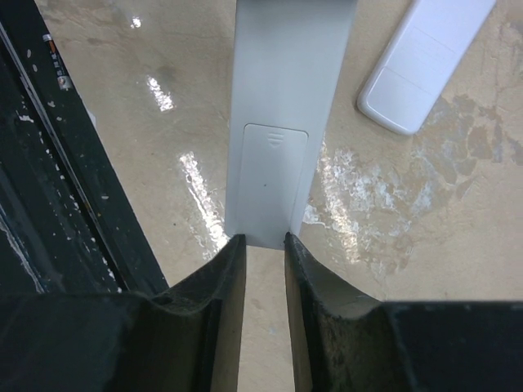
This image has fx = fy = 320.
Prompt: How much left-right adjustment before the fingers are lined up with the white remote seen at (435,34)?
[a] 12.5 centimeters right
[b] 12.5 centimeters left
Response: a

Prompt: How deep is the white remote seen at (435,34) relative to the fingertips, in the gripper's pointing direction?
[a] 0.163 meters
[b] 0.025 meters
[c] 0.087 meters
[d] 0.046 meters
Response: a

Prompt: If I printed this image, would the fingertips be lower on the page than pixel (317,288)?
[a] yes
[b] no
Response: b

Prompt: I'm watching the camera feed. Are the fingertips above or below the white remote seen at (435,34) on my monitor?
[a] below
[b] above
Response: a

